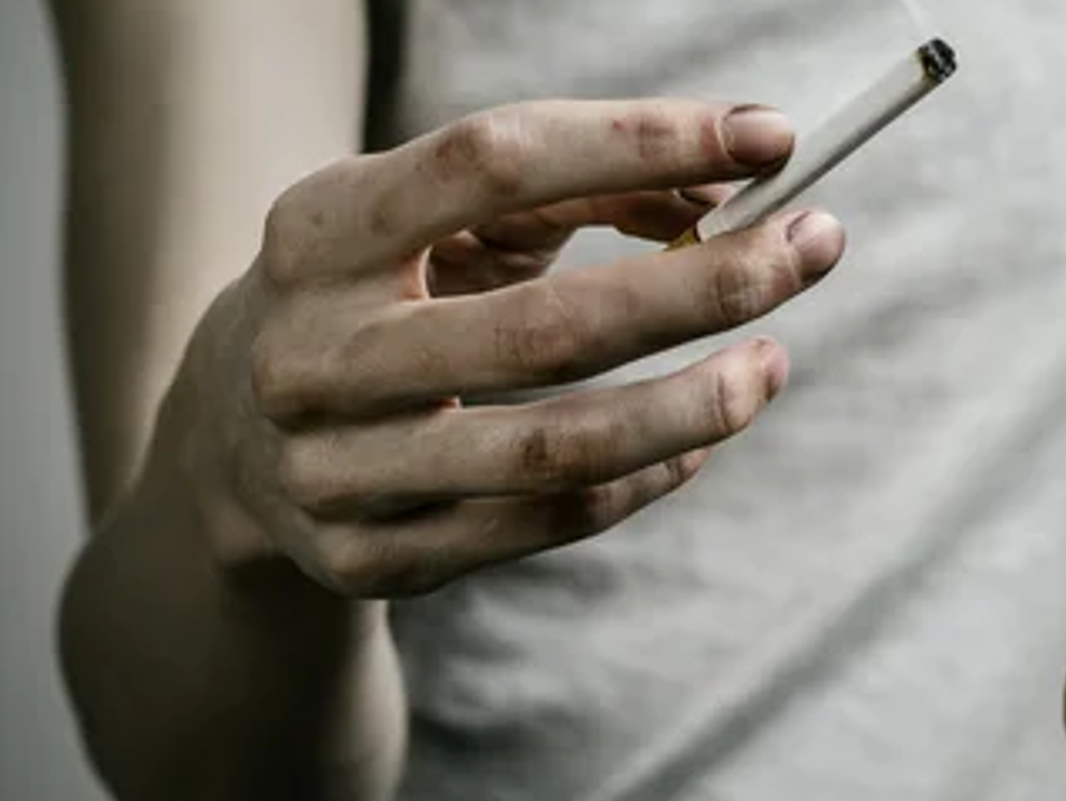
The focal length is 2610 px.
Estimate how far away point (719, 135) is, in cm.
45.1
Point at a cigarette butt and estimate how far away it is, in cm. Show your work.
Pixel: (833, 142)
Endpoints: (668, 246), (950, 48)
Span in pixels = sqrt((950 - 668)^2 + (246 - 48)^2) = 345 px
True span: about 6.2 cm
Distance = focal length * true span / span in pixels = 2610 * 6.2 / 345 = 46.9 cm
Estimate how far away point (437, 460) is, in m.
0.478
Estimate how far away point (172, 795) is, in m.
0.688
